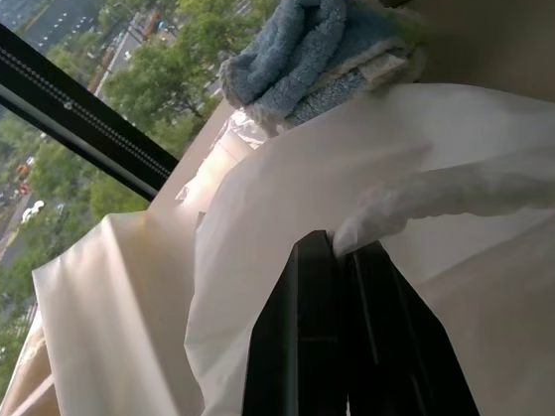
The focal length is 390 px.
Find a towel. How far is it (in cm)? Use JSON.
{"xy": [330, 44], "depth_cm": 26.7}
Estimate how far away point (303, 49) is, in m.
0.273
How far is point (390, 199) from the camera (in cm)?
7.6
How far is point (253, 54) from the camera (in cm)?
30.6
